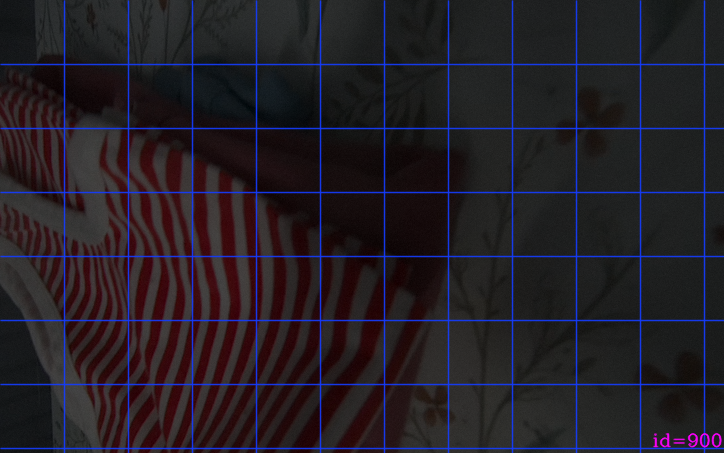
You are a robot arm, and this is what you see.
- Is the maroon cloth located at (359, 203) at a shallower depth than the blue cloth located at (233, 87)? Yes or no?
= Yes.
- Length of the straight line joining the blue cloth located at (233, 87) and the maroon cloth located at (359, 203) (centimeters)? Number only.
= 6.7
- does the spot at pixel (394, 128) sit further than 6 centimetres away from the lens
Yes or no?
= Yes.
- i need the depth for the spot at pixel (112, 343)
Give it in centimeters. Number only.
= 18.3
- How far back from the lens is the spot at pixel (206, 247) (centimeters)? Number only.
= 13.4
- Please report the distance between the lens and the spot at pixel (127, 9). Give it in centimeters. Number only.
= 23.7
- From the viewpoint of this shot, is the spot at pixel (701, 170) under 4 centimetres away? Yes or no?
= No.
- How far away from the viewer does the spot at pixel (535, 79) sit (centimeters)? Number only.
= 11.1
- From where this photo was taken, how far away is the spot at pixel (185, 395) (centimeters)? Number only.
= 14.7
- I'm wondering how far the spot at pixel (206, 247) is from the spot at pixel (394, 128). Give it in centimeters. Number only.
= 6.5
